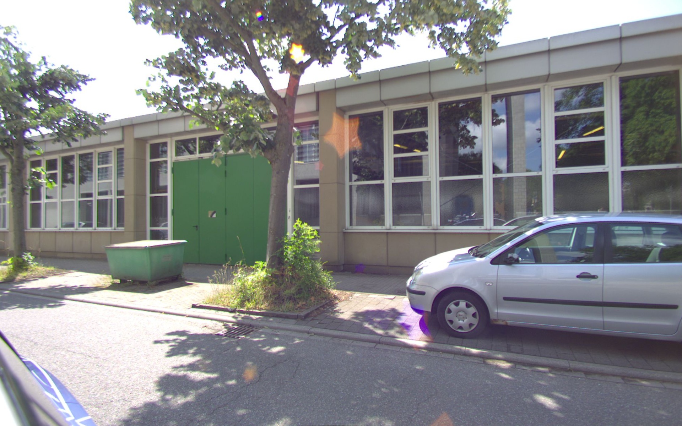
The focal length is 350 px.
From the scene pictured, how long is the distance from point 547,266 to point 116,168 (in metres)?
14.4

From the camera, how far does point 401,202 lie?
29.0ft

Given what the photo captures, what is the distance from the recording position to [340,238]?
29.8ft

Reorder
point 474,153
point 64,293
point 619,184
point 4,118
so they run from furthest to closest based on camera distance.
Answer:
1. point 474,153
2. point 4,118
3. point 64,293
4. point 619,184

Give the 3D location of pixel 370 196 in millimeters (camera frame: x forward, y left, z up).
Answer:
(9213, -898, 399)

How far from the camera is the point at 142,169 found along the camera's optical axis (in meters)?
12.5

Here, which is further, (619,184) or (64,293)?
(64,293)

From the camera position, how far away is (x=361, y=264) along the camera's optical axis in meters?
9.06

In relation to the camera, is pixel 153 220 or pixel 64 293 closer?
pixel 64 293

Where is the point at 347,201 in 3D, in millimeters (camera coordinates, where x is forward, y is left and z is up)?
(9430, -319, 262)

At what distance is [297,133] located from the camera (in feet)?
22.6

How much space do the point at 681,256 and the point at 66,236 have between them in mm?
17967

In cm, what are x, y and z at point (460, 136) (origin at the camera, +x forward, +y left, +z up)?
(1245, -438, 258)

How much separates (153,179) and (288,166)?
29.3 ft

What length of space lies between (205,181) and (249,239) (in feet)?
8.39

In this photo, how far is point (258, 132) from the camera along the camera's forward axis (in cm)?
594

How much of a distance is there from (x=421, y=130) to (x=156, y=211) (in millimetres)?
9640

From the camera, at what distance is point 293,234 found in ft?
22.3

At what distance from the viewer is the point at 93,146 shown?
13.8 meters

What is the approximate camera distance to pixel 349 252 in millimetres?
9223

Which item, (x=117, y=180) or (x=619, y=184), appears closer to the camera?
(x=619, y=184)

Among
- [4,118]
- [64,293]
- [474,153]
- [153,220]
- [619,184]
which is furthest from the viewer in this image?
[474,153]

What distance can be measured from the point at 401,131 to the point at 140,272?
6907 mm
